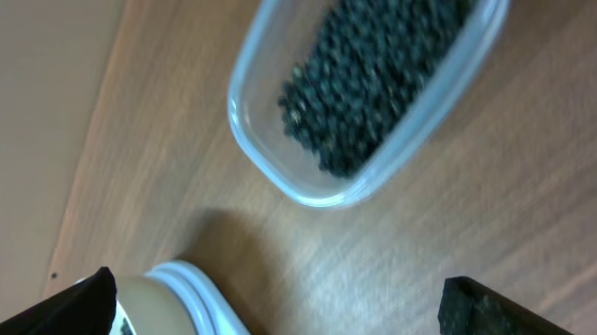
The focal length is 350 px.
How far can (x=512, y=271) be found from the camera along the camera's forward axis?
206 mm

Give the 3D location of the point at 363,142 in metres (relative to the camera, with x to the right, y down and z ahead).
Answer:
(0.040, -0.016, 0.216)

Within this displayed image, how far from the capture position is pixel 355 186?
18.0cm

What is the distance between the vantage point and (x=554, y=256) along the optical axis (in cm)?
19.5

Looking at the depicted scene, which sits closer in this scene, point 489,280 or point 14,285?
point 489,280

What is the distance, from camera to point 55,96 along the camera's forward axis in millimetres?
437

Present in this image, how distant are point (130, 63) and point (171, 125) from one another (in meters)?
0.114

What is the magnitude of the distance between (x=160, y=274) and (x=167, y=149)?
13.7 centimetres

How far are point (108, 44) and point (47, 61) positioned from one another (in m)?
0.074

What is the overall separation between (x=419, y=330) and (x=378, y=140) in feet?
0.445

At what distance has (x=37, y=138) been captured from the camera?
0.457m

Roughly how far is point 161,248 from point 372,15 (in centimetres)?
34.3

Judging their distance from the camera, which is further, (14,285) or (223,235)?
(14,285)

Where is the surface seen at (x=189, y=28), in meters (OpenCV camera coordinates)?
(-0.114, -0.146, 0.355)

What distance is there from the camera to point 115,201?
1.529ft

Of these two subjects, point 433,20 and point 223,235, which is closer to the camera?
point 433,20

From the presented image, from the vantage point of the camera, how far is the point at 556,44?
18.8cm

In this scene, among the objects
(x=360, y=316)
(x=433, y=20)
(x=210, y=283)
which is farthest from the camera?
(x=210, y=283)

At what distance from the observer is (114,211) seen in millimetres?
468

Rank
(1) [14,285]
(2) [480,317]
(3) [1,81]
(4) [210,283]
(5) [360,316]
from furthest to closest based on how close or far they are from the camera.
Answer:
1. (1) [14,285]
2. (3) [1,81]
3. (4) [210,283]
4. (5) [360,316]
5. (2) [480,317]

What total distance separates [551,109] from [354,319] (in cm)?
19.1

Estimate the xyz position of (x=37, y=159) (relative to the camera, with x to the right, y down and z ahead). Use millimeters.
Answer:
(-374, -11, 476)

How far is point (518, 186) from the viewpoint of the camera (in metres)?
0.202
